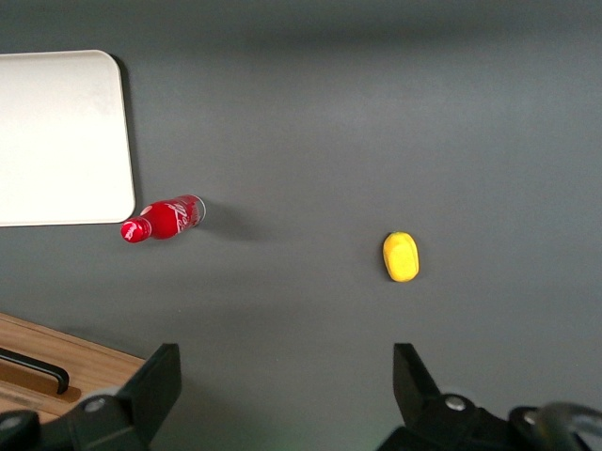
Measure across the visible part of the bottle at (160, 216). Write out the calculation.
Physical span ≈ 5.0 cm
Endpoints: (154, 202), (170, 237)
Span in pixels = √((170 - 154)² + (237 - 202)²) = 38 px
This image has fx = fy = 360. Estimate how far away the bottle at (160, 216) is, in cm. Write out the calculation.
Depth = focal length · physical span / span in pixels = 360 · 5.0 / 38 = 47.4 cm
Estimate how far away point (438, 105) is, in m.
0.550
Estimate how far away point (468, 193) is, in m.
0.570
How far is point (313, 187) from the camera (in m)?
0.577
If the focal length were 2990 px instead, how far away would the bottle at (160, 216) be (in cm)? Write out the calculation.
Depth = focal length · physical span / span in pixels = 2990 · 5.0 / 38 = 393.4 cm
